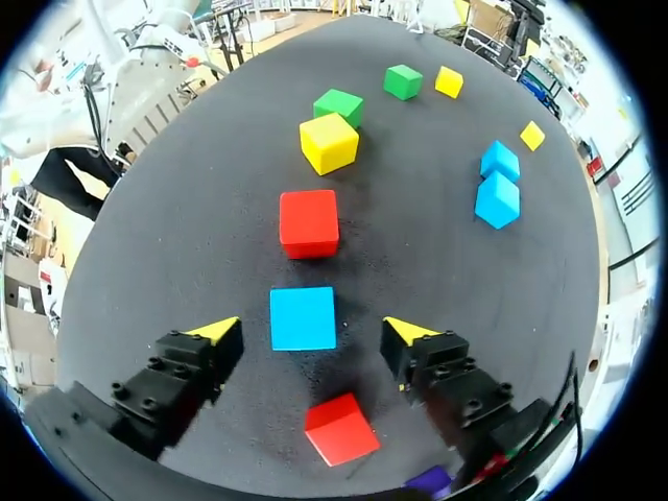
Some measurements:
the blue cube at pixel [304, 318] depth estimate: 9.7 cm.
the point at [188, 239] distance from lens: 14.2 cm.
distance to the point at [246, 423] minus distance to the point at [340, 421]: 2.2 cm.
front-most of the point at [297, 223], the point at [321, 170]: The point at [297, 223].
